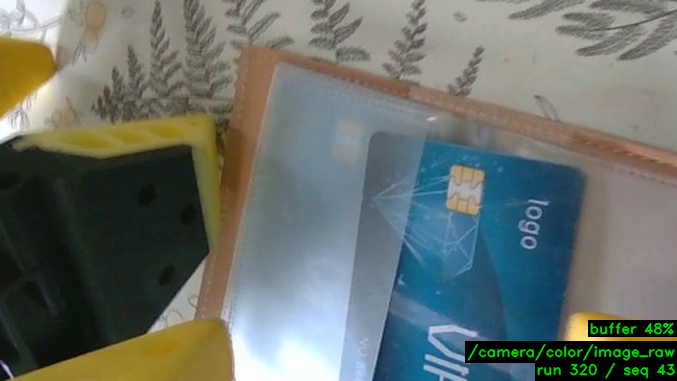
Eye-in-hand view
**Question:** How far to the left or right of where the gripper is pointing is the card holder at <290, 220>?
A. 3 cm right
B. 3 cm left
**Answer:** B. 3 cm left

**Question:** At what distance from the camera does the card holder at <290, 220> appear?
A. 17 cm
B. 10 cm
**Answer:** A. 17 cm

